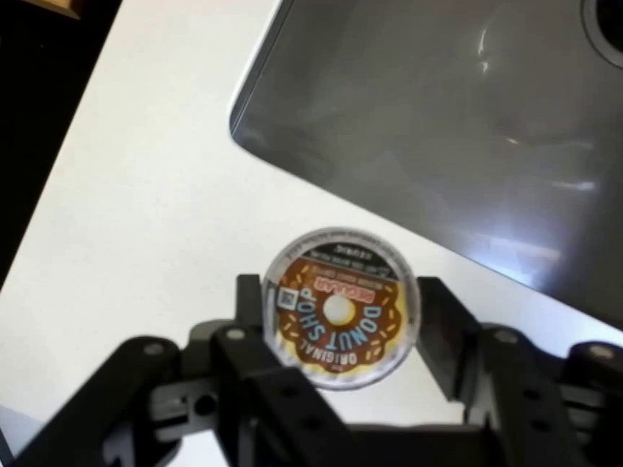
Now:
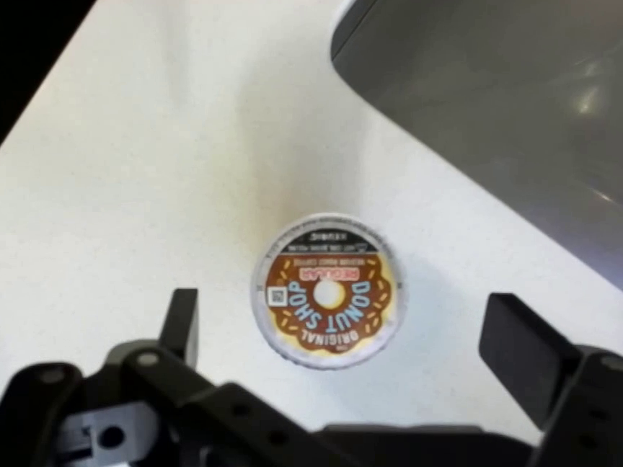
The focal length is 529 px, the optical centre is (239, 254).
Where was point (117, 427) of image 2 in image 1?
on the gripper
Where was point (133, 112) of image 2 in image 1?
[112, 192]
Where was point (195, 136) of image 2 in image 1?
[156, 200]
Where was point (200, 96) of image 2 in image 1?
[154, 173]
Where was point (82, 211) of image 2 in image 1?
[91, 263]
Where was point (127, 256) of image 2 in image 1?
[127, 286]
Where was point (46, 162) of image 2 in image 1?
[60, 235]
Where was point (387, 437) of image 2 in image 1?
on the gripper
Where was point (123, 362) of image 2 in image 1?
on the gripper
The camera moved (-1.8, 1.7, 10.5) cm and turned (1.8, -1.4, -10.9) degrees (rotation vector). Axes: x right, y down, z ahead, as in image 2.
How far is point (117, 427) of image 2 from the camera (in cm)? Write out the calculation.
Match in image 1: it moves with the camera, so can't triangulate
Depth by eye ~ 11.4 cm
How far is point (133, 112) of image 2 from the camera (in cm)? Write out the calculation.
Match in image 1: (112, 192)
Lens distortion: small
Without the rotation = (112, 192) rotated by (-1.8, 1.4, 10.9) degrees = (138, 188)
Disparity in y = 188 - 112 = 76 px
Pixels from centre = 188 - 254 = -66 px
Depth = (focal length * move down - pixels from centre * move ahead) / disparity = (529 * 1.7 - (-66) * 10.5) / 76 = (899.3 - (-693)) / 76 = 1592.3 / 76 = 21.0 cm
